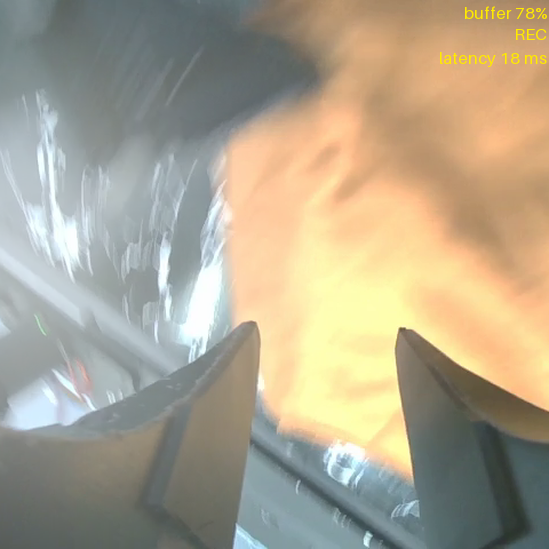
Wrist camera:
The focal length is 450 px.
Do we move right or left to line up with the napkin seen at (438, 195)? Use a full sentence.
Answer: To grasp the napkin seen at (438, 195), the jaws have to slide right.
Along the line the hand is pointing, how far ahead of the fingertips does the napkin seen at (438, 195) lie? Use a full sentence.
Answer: In the pointing direction, the distance still to close between the jaws and the napkin seen at (438, 195) is 0.065 metres.
